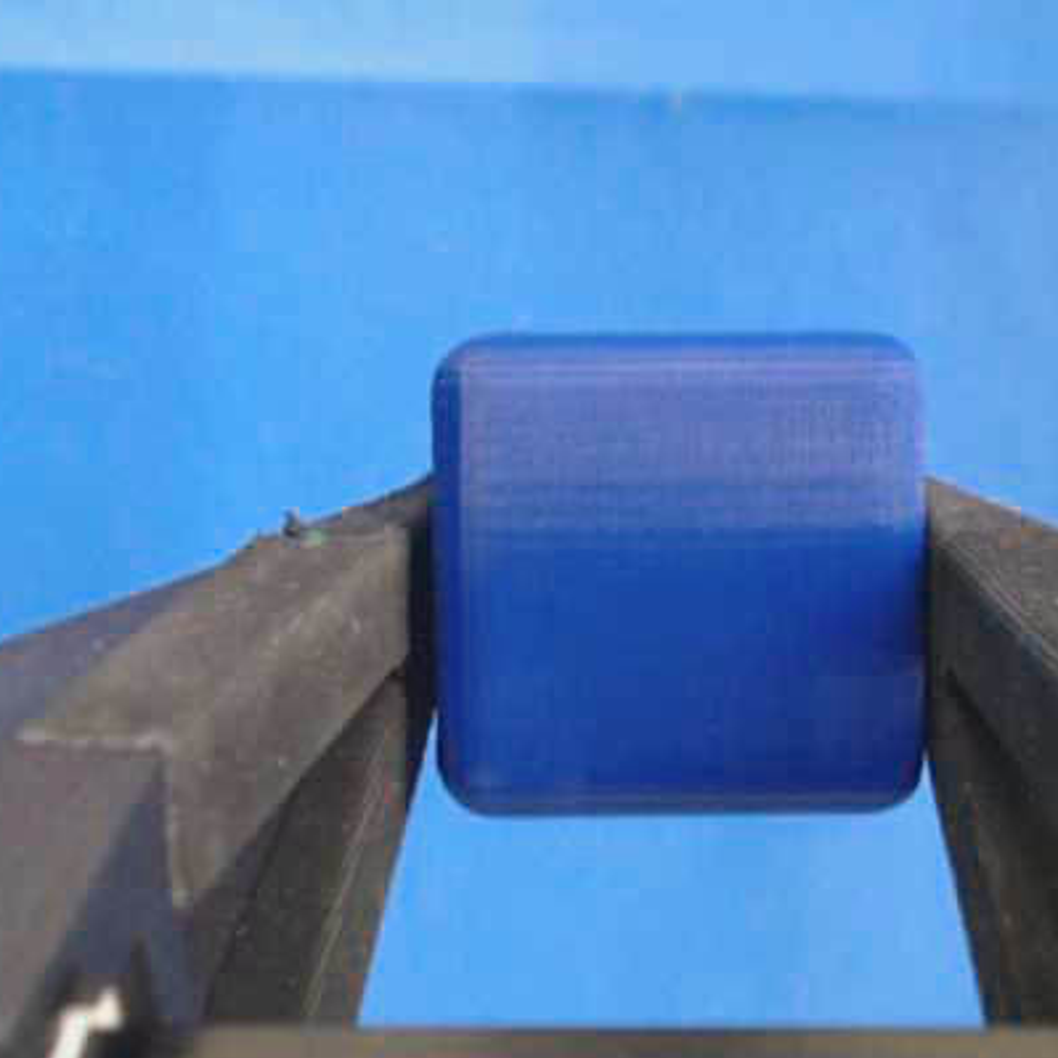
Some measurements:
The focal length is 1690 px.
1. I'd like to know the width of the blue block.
about 4.0 cm
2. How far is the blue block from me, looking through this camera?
about 13.9 cm
